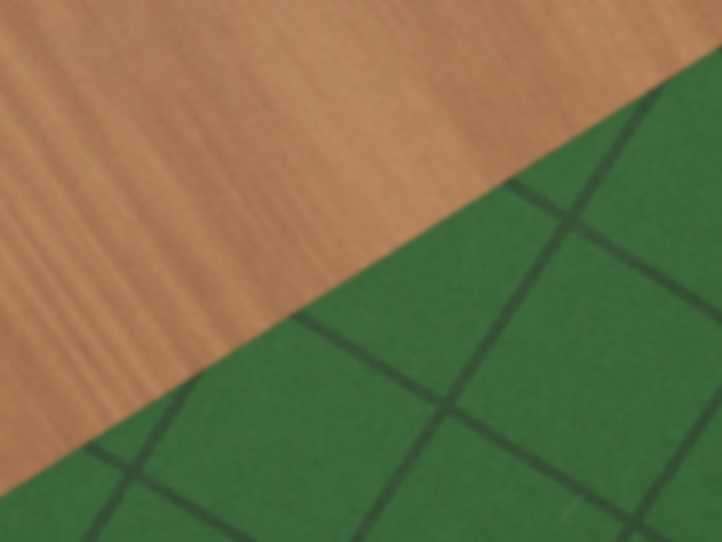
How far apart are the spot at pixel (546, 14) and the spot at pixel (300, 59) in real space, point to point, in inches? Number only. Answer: 1.9
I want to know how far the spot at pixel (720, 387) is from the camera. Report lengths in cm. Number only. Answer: 34.8
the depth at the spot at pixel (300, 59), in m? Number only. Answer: 0.341
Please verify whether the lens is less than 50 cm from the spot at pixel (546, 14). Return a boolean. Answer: true
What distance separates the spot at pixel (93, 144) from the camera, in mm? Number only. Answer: 348
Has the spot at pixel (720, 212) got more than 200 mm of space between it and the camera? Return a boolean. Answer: true
